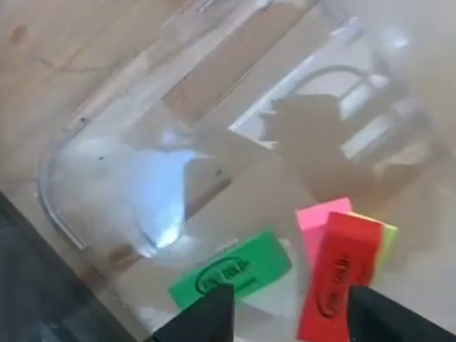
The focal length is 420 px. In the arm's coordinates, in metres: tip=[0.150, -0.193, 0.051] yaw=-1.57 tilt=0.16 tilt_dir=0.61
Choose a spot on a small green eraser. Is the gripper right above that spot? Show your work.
Small green eraser: pixel (254, 262)
Spot straight below the gripper: (299, 242)
Error right in the image ≈ -0.018 m
Error up in the image ≈ -0.007 m
Image right, in the arm's axes = (cos(yaw), sin(yaw)) = (cos(-1.57), sin(-1.57)) = (0.001, -1.000)
Image up, in the arm's axes = (-sin(yaw), cos(yaw)) = (1.000, 0.001)
Move = error right · image right + error up · image up = -0.018 · (0.001, -1.000) + (-0.007) · (1.000, 0.001) = (-0.007, 0.018) m
Target = tip + move = (0.150, -0.193) + (-0.007, 0.018) = (0.143, -0.175) m
Length of the move = √((-0.007)² + 0.018²) = 0.019 m
Lined up (within 0.02 m)? 0.019 < 0.02, so yes
